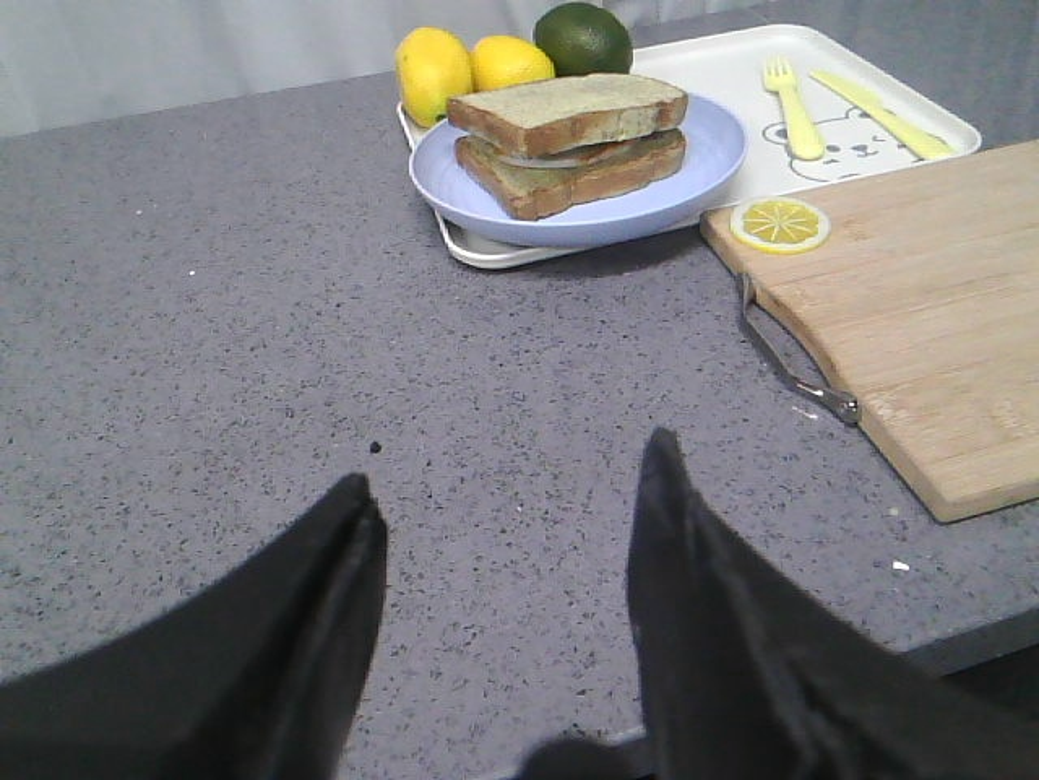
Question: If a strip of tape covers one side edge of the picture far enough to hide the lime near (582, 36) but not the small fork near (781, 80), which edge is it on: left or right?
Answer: Left

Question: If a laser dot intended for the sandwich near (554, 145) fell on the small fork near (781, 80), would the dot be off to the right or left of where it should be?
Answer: Right

